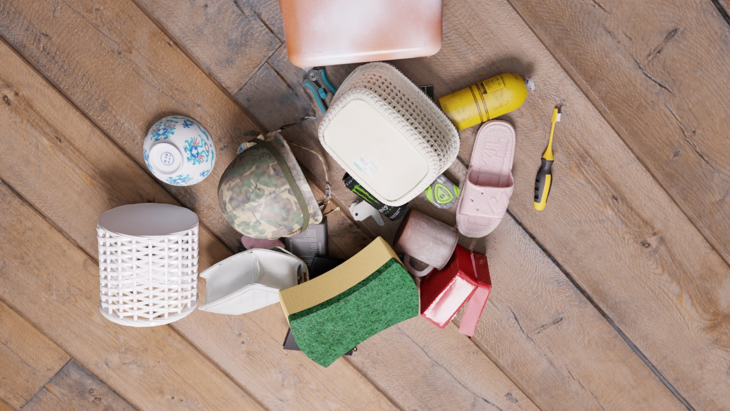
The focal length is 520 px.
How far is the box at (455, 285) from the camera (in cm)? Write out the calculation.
Edge pixels: (471, 250), (440, 328)
Physical size across the view ≈ 16.5 cm
Size in pixels = √((471 − 440)² + (328 − 250)²) = 84 px
Distance from the camera = focal length × physical size ÷ size in pixels = 520 × 16.5 ÷ 84 = 102.1 cm
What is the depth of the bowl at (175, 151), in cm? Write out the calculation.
Edge pixels: (142, 150), (215, 150)
Physical size across the view ≈ 14.3 cm
Size in pixels = 215 − 142 = 73 px
Distance from the camera = focal length × physical size ÷ size in pixels = 520 × 14.3 ÷ 73 = 101.9 cm
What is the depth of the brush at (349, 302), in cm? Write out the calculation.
Edge pixels: (293, 338), (409, 273)
Physical size across the view ≈ 26.0 cm
Size in pixels = √((409 − 293)² + (338 − 273)²) = 133 px
Distance from the camera = focal length × physical size ÷ size in pixels = 520 × 26.0 ÷ 133 = 101.7 cm
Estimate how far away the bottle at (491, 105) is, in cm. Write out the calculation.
Edge pixels: (445, 114), (532, 80)
Physical size across the view ≈ 17.0 cm
Size in pixels = √((532 − 445)² + (114 − 80)²) = 93 px
Distance from the camera = focal length × physical size ÷ size in pixels = 520 × 17.0 ÷ 93 = 95.1 cm
